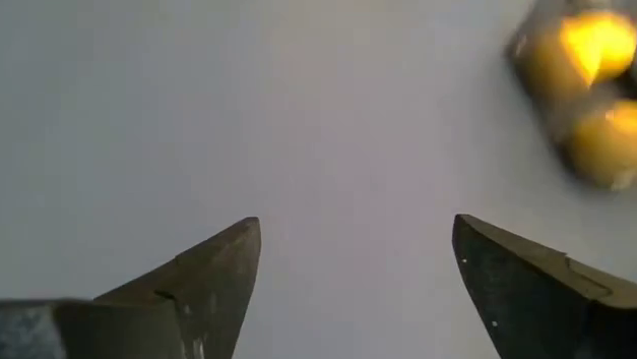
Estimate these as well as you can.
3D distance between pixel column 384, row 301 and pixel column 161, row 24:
300 millimetres
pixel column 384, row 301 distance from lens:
215 millimetres
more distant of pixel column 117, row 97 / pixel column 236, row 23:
Pixel column 236, row 23
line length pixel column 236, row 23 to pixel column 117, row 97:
128 millimetres
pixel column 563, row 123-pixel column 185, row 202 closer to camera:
Pixel column 185, row 202
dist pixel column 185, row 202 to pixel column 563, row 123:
317 millimetres
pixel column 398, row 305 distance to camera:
216 millimetres
